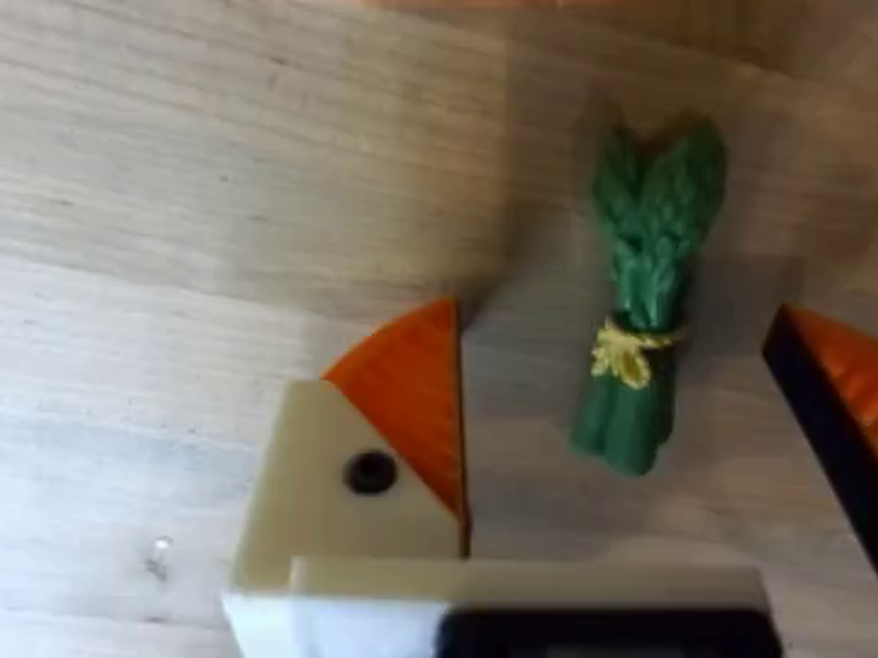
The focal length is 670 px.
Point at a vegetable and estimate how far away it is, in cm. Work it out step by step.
Position in the image: (642, 291)
Endpoints: (634, 474), (662, 139)
Apparent size = √((662 - 634)² + (474 - 139)²) = 336 px
Actual size ≈ 9.7 cm
Distance = focal length · actual size / apparent size = 670 · 9.7 / 336 = 19.3 cm
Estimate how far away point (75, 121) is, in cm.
17.5
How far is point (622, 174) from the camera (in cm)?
17.3
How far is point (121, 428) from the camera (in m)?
0.211
